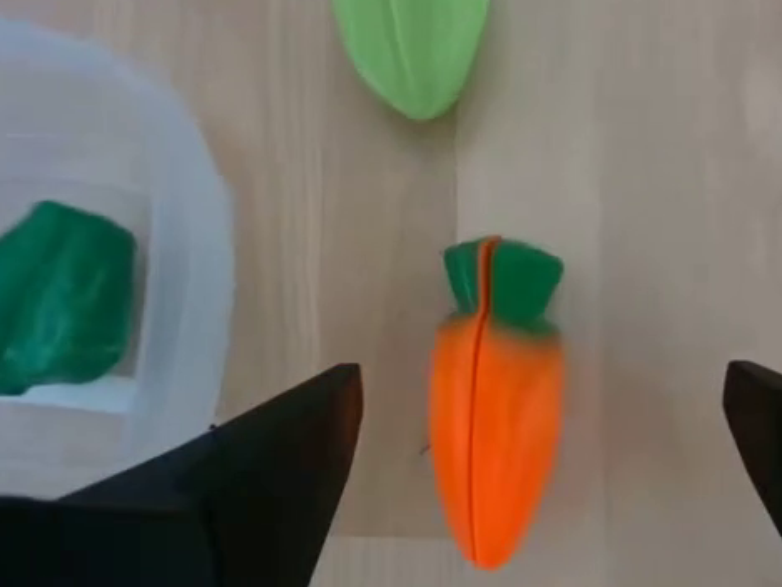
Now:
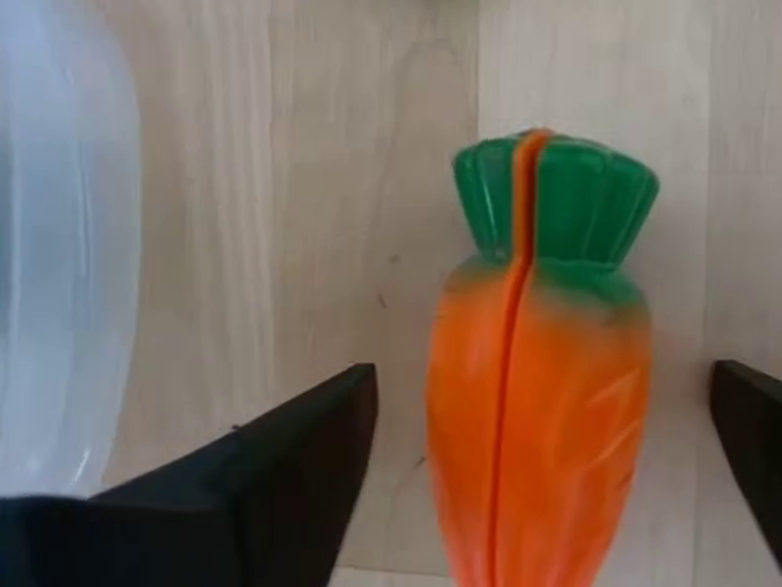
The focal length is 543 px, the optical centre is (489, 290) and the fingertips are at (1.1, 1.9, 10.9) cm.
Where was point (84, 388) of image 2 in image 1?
[187, 412]
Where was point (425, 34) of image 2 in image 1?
[422, 177]
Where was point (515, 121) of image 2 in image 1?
[478, 231]
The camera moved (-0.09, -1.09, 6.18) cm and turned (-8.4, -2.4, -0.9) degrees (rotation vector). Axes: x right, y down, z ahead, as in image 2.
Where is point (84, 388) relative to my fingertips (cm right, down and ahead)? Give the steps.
Match in image 1: (187, 412)
Lens distortion: small
Corrected for the turn = (187, 412) rotated by (8.4, 2.4, 0.9) degrees = (221, 324)
Shift in x = 221 - 84 = 137 px
Pixels from centre = 221 - 489 = -268 px
Depth = (focal length × move right - pixels from centre × move ahead) / shift = (543 × (-0.09) - (-268) × 6.18) / 137 = (-48.87 - (-1656.24)) / 137 = 1607.37 / 137 = 11.7 cm
Right of the camera = (x - centre x) × depth / focal length = (84 - 489) × 11.7 / 543 = -8.7 cm
Down from the camera = (y - centre y) × depth / focal length = (388 - 290) × 11.7 / 543 = 2.1 cm
Offset = (right, down, depth) - fingertips = (-8.7, 2.1, 11.7) - (1.1, 1.9, 10.9) = (-9.8, 0.2, 0.8) cm
If I closed now, would that point be between the fingertips? no
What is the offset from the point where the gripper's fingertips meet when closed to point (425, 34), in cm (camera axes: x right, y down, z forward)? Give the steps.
Match in image 1: (422, 177)
Lens distortion: small
Corrected for the turn = (422, 177) rotated by (8.4, 2.4, 0.9) degrees = (445, 90)
Shift in y = 90 - 34 = 56 px
Pixels from centre = 90 - 290 = -200 px
Depth = (focal length × move down - pixels from centre × move ahead) / shift = (543 × (-1.09) - (-200) × 6.18) / 56 = (-591.87 - (-1236)) / 56 = 644.13 / 56 = 11.5 cm
Right of the camera = (x - centre x) × depth / focal length = (425 - 489) × 11.5 / 543 = -1.4 cm
Down from the camera = (y - centre y) × depth / focal length = (34 - 290) × 11.5 / 543 = -5.4 cm
Offset = (right, down, depth) - fingertips = (-1.4, -5.4, 11.5) - (1.1, 1.9, 10.9) = (-2.5, -7.3, 0.6) cm
If I closed now, would that point be between the fingertips? no
